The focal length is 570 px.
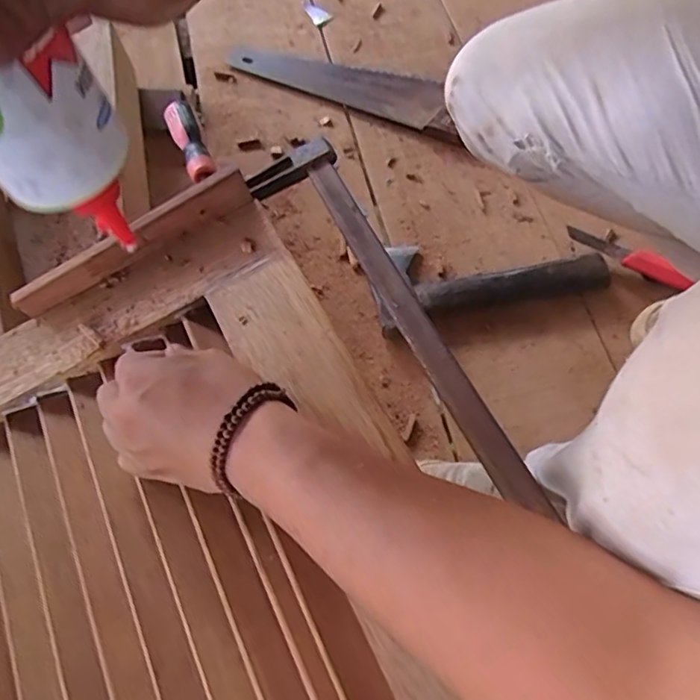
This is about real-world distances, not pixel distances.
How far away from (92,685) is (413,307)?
301 millimetres

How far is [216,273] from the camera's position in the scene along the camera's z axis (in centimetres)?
42.7

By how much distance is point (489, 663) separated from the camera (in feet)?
0.642

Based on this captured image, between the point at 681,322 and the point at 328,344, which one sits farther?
the point at 328,344

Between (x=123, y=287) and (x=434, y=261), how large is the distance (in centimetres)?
37.2

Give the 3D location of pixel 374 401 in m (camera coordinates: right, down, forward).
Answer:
(0.015, 0.033, 0.360)

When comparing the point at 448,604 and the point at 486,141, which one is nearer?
the point at 448,604

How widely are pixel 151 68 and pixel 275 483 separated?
70.2cm

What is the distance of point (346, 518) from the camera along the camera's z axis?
0.830 feet

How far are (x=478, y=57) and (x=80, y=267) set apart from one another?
37.8 centimetres

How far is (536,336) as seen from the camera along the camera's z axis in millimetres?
634

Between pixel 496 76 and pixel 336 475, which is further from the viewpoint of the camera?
pixel 496 76

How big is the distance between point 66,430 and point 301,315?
0.185 m

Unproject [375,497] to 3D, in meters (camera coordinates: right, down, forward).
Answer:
(0.011, 0.065, 0.254)

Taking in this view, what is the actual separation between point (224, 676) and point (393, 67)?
0.783 m

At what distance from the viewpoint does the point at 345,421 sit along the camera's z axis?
354 millimetres

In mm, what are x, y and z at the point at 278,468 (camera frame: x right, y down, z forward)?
(-35, 58, 283)

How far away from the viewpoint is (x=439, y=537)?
9.05 inches

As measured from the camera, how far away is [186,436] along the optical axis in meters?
0.317

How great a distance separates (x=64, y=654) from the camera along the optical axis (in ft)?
1.124

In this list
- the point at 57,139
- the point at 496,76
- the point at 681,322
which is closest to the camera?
the point at 681,322

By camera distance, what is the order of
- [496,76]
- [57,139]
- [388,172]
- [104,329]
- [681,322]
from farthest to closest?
[388,172], [496,76], [104,329], [57,139], [681,322]

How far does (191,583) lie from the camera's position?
13.44 inches
